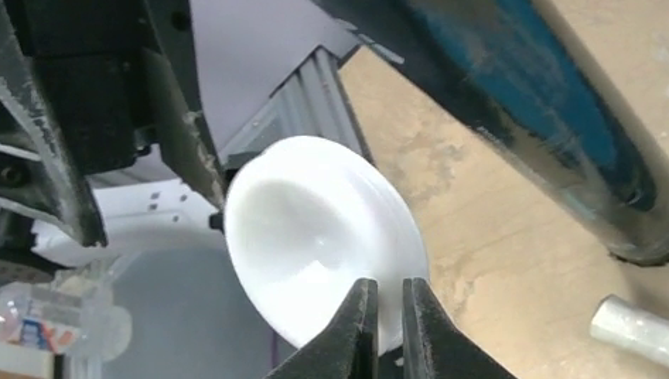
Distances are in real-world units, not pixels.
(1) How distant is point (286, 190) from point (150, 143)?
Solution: Straight line: 14.5 cm.
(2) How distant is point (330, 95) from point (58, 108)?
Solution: Straight line: 48.0 cm.
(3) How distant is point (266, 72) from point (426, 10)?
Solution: Straight line: 59.6 cm.
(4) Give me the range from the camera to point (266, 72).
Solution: Point (266, 72) sits about 78.7 cm away.
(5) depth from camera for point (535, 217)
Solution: Approximately 46.4 cm.
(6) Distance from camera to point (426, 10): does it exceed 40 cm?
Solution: No.
